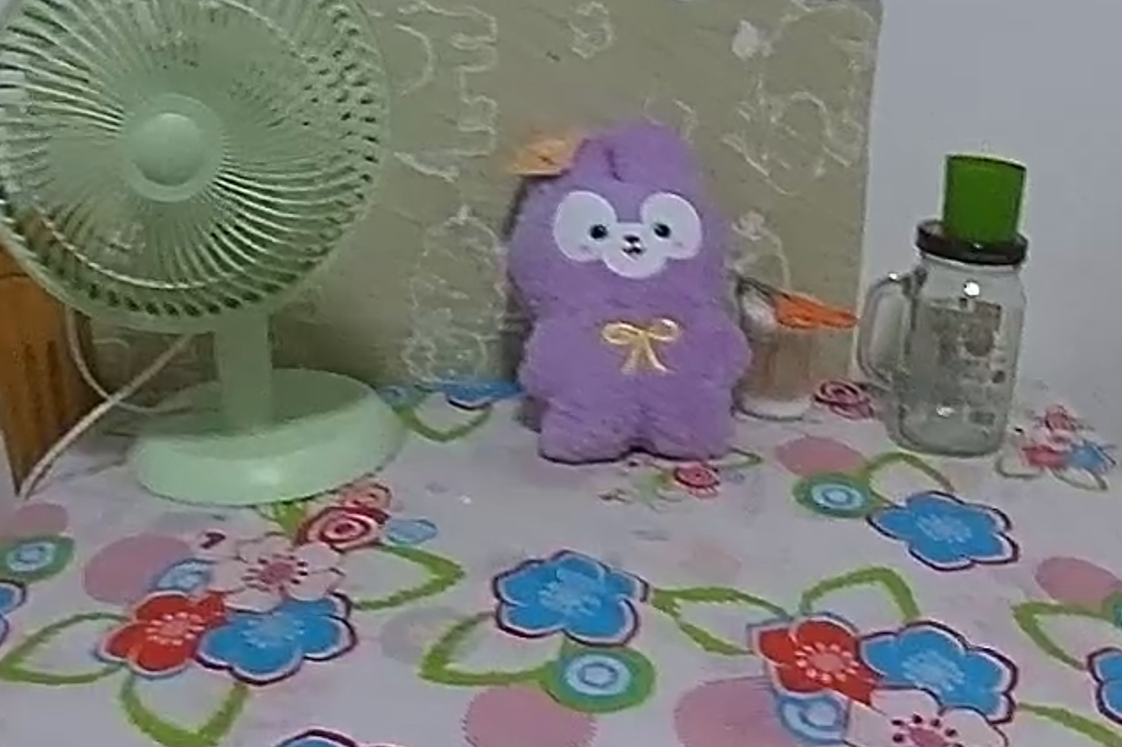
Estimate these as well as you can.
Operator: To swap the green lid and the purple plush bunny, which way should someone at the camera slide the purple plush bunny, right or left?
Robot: right
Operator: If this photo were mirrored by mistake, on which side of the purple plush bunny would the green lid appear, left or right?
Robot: left
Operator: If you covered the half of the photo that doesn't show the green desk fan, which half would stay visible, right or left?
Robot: left
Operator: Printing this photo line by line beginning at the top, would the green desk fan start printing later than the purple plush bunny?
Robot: no
